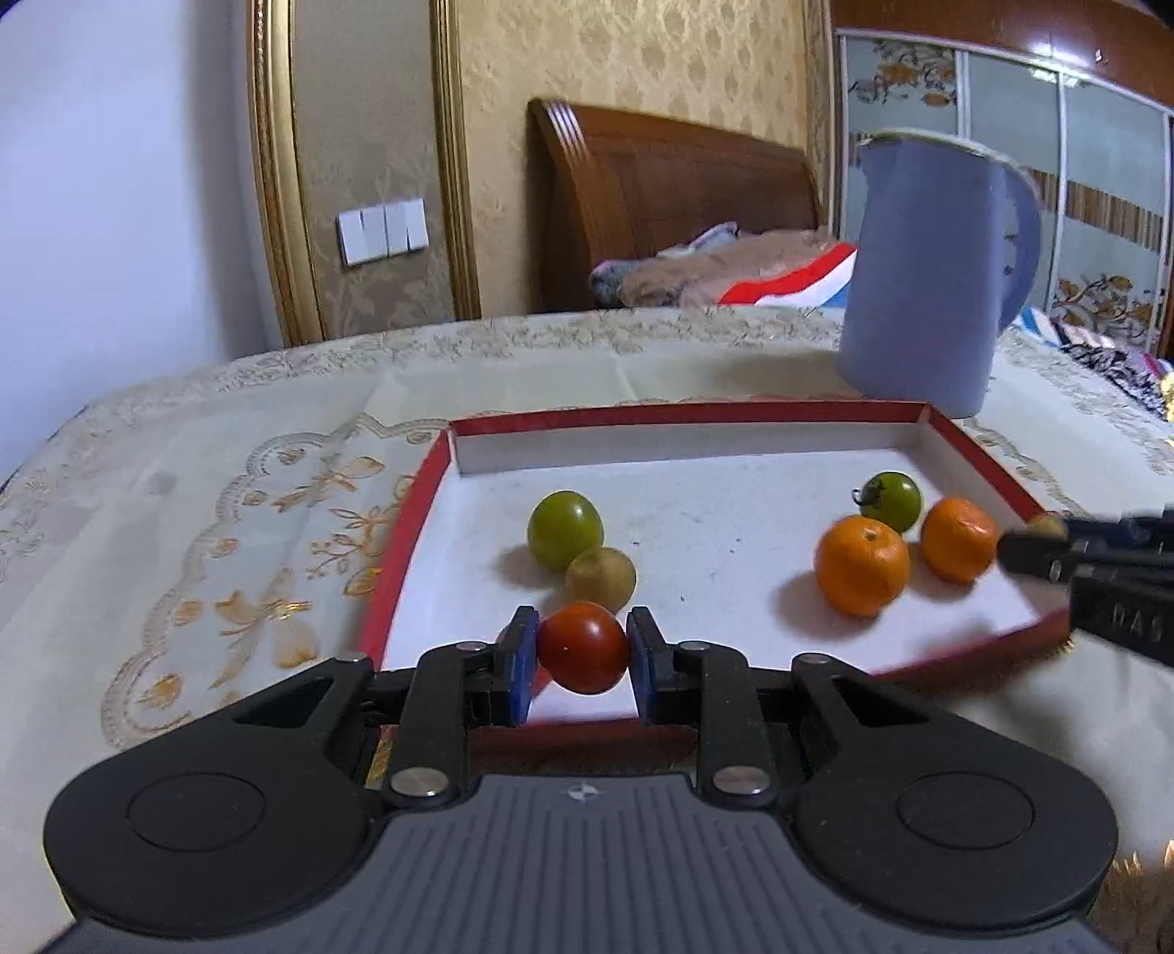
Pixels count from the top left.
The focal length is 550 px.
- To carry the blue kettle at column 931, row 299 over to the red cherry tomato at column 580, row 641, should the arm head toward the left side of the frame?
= yes
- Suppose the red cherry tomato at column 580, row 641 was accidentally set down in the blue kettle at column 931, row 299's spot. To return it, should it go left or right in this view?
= left
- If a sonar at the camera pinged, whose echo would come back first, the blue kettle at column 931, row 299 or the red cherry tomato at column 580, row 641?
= the red cherry tomato
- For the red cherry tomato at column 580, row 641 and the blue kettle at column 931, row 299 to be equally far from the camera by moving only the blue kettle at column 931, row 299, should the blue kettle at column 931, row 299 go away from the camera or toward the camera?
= toward the camera
